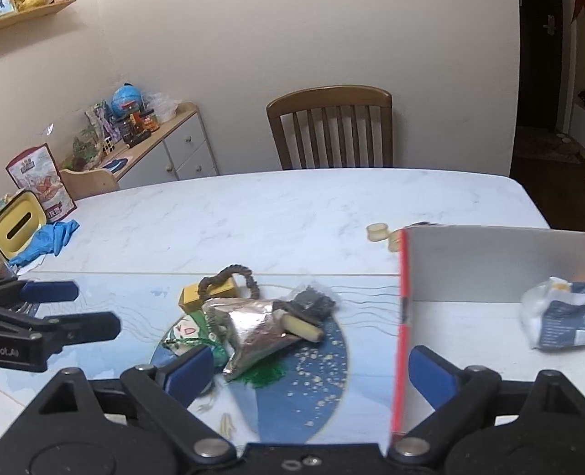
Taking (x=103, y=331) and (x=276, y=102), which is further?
(x=276, y=102)

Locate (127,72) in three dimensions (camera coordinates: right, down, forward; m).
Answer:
(-0.731, -0.743, 1.253)

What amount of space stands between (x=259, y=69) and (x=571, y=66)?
8.522 feet

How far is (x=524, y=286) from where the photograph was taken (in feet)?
1.06

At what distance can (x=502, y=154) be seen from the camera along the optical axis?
119.3 centimetres

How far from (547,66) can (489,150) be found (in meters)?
1.90

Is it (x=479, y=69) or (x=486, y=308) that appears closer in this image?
(x=486, y=308)

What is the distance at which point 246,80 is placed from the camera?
4.032 feet

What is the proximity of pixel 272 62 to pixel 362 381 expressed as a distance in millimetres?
1186

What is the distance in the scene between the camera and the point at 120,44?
1.17 m

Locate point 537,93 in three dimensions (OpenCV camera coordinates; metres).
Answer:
(2.032, -1.303, 2.147)

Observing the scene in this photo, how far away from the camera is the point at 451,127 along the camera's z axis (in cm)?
118.4

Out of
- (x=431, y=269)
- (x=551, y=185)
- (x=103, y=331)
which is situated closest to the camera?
(x=103, y=331)

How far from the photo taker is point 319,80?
3.888 ft

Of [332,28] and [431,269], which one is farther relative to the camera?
[332,28]

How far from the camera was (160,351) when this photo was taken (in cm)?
39.8

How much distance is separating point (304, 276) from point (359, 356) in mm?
147

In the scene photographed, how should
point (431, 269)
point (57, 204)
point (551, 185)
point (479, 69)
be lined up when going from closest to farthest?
point (431, 269)
point (57, 204)
point (479, 69)
point (551, 185)

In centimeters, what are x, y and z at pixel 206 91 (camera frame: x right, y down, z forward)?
(-35.9, -60.5, 128.3)

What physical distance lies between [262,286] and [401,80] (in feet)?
3.37

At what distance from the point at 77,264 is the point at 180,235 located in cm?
25.3

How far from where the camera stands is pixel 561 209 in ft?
5.12

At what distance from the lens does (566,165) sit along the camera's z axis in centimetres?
193.0
